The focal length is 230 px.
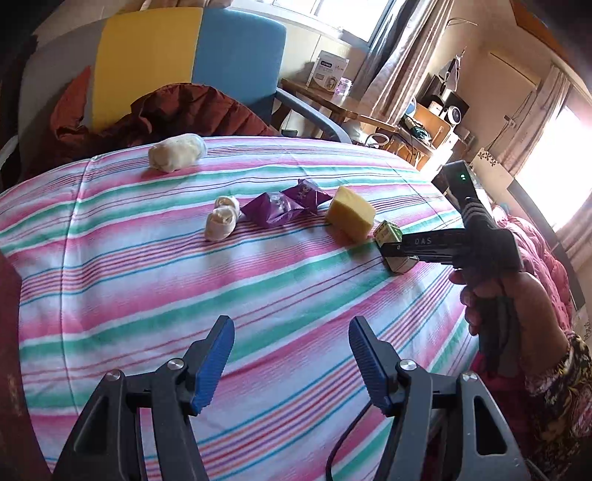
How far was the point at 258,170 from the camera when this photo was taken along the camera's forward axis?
0.326 m

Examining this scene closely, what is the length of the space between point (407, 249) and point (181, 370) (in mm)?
221

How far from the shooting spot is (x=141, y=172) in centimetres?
24.8

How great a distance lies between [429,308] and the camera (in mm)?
260

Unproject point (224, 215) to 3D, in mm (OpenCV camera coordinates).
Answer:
(-63, -41, 207)

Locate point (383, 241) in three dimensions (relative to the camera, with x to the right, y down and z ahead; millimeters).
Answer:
(127, -23, 295)

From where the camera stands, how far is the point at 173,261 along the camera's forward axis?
192 mm

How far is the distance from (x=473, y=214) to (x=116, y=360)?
31.9cm

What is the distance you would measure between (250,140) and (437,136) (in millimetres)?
2088

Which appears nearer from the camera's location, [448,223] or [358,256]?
[358,256]

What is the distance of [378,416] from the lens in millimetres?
156

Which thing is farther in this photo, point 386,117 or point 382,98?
point 386,117

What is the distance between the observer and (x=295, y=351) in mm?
178

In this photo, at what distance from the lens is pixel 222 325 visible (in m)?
0.107

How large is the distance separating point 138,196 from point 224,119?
13.81 inches

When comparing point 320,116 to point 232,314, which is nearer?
point 232,314

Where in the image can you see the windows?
(333,14)

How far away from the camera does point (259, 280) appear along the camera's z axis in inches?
8.36
